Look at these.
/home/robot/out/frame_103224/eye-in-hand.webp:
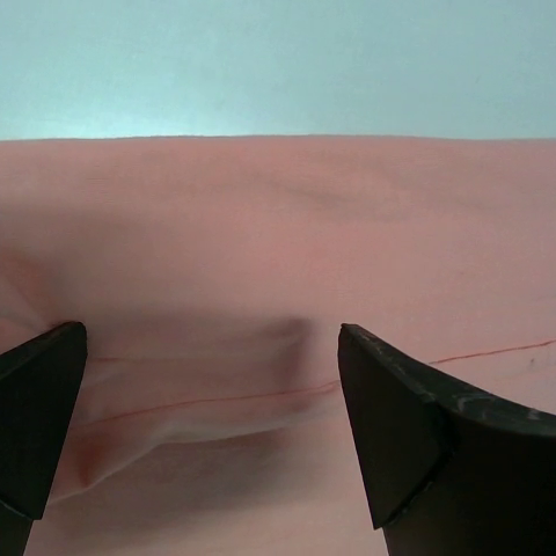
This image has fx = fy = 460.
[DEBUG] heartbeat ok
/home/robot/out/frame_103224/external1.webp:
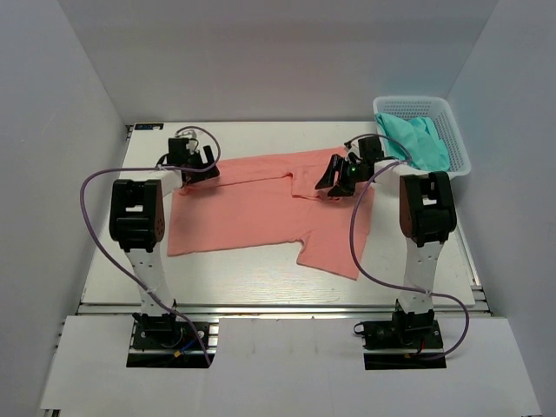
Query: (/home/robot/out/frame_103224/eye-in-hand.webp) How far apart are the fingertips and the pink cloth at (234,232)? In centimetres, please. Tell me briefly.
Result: The pink cloth at (234,232) is located 3.6 cm from the end effector's fingertips.
